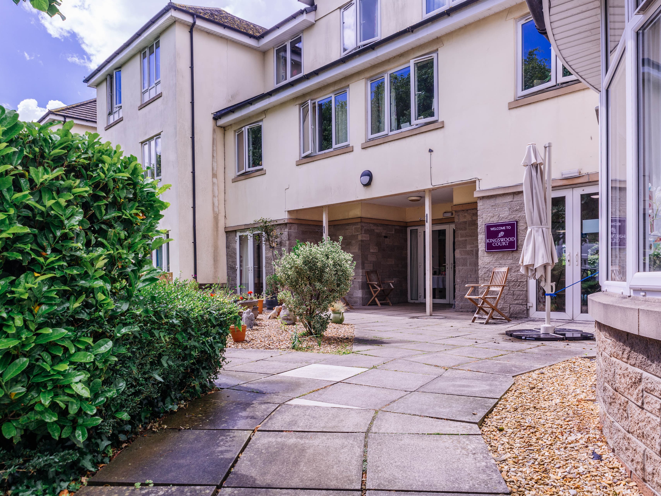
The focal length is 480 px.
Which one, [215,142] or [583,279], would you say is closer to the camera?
[583,279]

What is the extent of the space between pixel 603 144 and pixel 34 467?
12.1ft

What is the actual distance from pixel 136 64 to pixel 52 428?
15387 millimetres

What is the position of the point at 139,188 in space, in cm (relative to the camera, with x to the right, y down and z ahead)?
(-113, -35, 284)

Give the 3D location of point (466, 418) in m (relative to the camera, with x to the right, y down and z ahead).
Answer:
(0.85, 1.06, 2.95)

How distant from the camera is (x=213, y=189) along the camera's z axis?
14.0m

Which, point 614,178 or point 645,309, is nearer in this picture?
point 645,309

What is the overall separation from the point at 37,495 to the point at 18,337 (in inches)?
28.2

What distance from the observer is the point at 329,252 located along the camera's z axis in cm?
648

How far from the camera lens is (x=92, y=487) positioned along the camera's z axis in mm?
2261

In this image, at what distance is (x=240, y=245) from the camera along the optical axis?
13.9m

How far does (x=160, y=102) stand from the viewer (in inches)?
549

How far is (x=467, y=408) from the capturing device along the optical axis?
3.14 meters

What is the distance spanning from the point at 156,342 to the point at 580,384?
3198 mm

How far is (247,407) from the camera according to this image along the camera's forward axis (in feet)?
10.8

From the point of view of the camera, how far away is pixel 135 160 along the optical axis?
2836 millimetres

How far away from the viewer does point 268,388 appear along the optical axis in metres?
3.82

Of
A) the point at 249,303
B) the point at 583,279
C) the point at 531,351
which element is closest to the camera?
the point at 531,351

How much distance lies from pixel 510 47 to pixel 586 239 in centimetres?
337

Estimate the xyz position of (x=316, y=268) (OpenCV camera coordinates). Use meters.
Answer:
(-0.19, 0.28, 6.38)

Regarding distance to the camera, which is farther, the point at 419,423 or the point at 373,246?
the point at 373,246

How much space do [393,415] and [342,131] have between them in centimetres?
876

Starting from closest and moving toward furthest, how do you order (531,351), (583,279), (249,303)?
(531,351) < (583,279) < (249,303)
